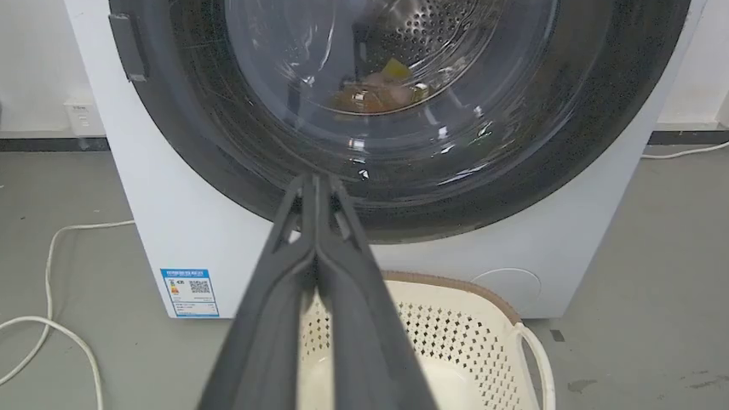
I need to know which of the surface at (578, 190) and the surface at (66, 248) is farther from the camera.
surface at (66, 248)

Report the depth value at the surface at (327, 88). [m]
0.448

Say which is more distant from the camera: the surface at (276, 43) or the surface at (479, 269).
surface at (479, 269)

How far into the scene is the surface at (607, 270), counting from the camera? [m]
0.807

Estimate the camera's range to the surface at (556, 197). [m]
0.528

